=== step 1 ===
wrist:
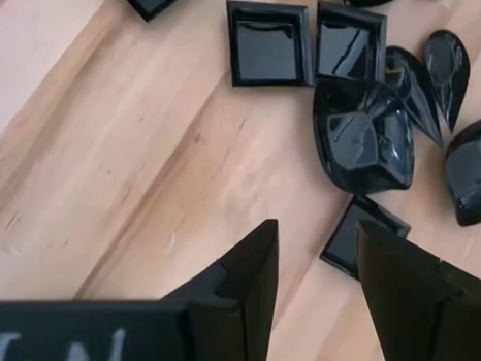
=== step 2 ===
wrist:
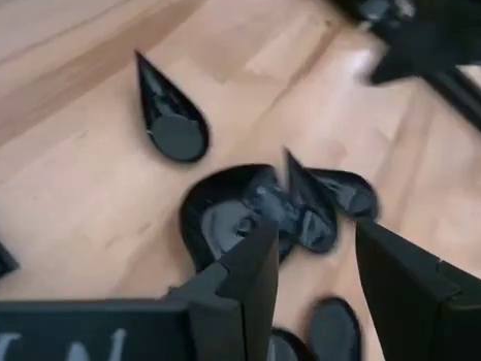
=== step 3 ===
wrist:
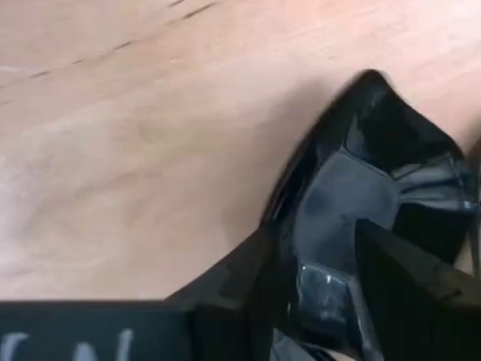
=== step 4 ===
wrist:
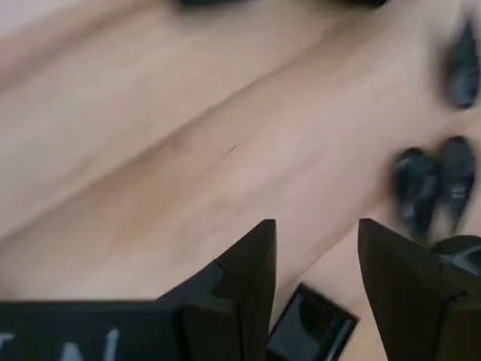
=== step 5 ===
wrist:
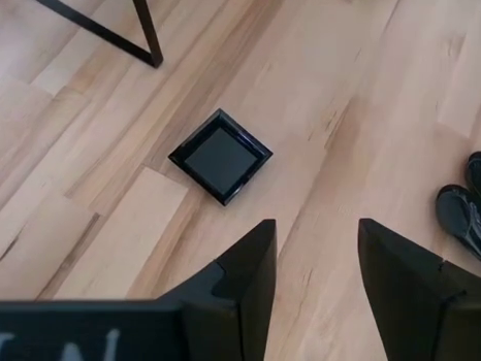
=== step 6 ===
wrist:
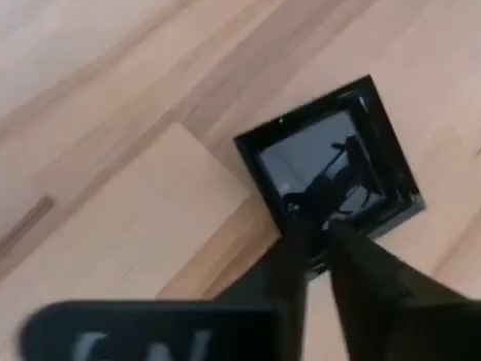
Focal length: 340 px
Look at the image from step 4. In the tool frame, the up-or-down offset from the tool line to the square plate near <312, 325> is 13.0 cm down.
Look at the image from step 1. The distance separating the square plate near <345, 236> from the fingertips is 16.8 cm.
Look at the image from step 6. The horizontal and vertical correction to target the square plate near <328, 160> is 0.5 cm to the right and 1.7 cm up.
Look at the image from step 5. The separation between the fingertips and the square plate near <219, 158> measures 19.6 cm.
